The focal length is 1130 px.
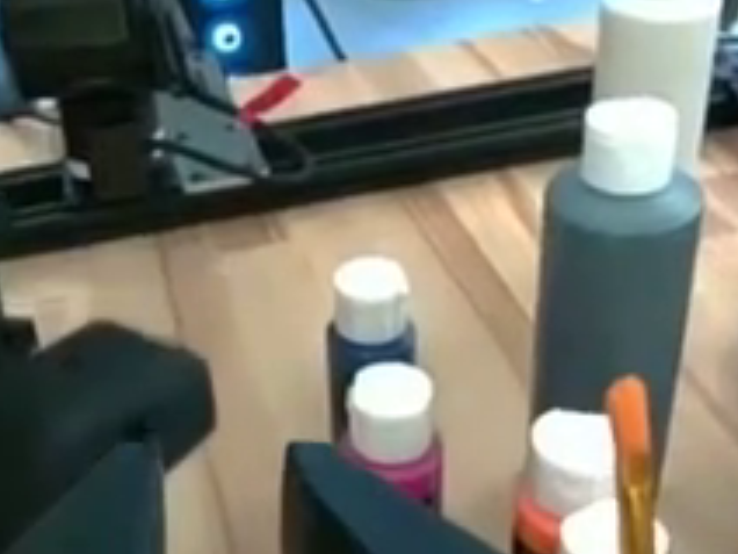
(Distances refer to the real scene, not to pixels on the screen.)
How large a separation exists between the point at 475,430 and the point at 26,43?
0.952ft

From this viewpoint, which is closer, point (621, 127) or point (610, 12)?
point (621, 127)

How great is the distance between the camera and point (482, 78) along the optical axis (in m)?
0.780

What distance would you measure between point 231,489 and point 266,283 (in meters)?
0.152

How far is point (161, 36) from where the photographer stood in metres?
0.597

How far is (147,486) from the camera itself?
93 mm

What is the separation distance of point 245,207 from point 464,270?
0.133 m

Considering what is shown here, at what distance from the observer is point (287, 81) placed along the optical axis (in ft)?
2.533

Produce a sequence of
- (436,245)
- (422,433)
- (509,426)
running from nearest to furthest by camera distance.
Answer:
(422,433)
(509,426)
(436,245)

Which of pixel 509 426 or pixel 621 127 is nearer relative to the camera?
pixel 621 127

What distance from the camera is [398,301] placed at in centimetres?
42.1

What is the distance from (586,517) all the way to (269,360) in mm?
245

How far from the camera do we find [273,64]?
7.949 feet

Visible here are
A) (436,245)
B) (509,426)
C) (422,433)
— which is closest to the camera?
(422,433)

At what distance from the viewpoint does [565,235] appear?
39.2 cm

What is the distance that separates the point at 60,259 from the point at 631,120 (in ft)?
1.153

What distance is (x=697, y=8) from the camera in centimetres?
52.3

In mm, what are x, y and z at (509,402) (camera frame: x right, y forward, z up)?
(59, 518, -55)

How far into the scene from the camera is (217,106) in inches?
24.95

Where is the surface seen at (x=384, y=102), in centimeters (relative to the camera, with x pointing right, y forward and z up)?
(0.6, 72.0, 10.7)

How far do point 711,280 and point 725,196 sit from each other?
82 mm

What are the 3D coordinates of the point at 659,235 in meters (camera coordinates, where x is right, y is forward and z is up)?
(0.088, 0.381, 0.013)
